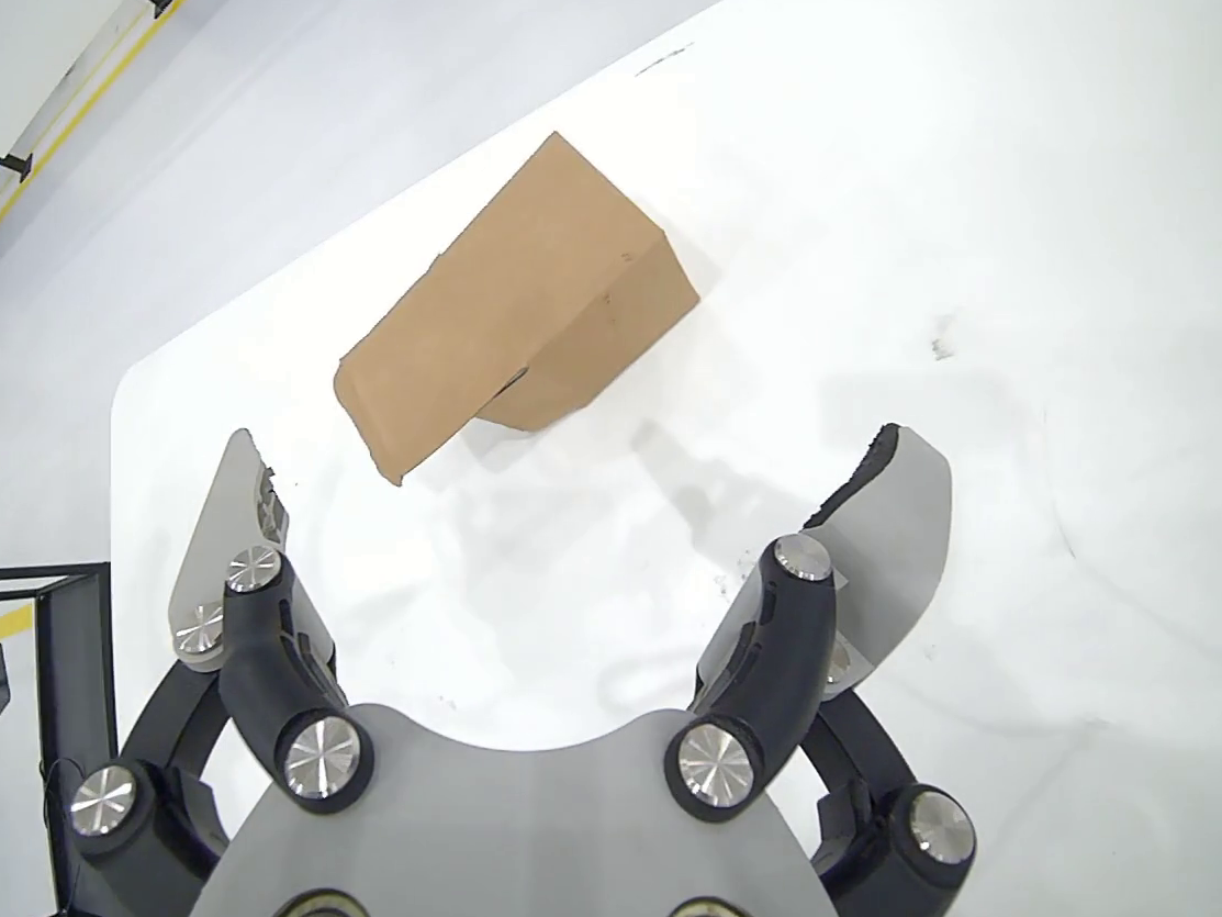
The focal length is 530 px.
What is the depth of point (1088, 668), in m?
0.180
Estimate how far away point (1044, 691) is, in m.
0.186
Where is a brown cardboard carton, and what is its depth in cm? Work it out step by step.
Position in the image: (559, 281)
Endpoints: (381, 473), (635, 207)
Size in the image = sqrt((635 - 381)^2 + (473 - 207)^2) = 368 px
Physical size: about 16.8 cm
Distance = focal length * physical size / size in the image = 530 * 16.8 / 368 = 24.2 cm
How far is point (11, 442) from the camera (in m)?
2.011
